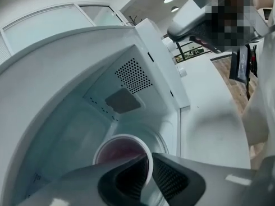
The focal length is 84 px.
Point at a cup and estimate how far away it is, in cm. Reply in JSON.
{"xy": [119, 151], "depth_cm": 11.9}
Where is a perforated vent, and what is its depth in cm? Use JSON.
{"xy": [134, 74], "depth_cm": 16.1}
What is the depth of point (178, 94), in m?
0.224
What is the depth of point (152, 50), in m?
0.151
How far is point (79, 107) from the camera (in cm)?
24.8
